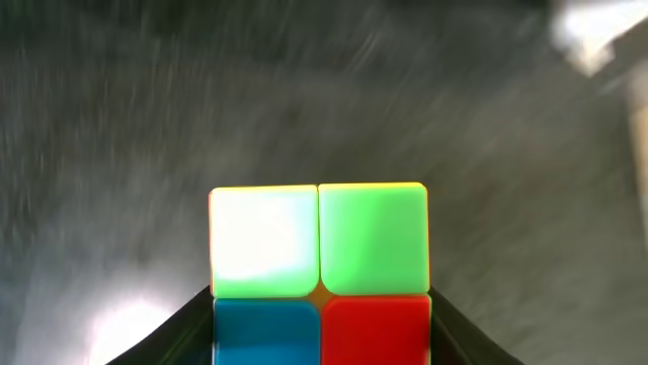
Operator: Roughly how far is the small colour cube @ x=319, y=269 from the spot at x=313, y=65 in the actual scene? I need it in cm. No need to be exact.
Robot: 18 cm
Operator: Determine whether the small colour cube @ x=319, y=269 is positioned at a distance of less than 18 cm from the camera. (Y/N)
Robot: Y
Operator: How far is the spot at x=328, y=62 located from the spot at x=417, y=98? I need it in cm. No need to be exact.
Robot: 7 cm
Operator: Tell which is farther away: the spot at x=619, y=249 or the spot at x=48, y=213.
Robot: The spot at x=619, y=249
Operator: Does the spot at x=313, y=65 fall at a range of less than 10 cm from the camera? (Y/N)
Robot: N
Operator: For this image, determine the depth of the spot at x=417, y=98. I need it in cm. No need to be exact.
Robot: 24 cm
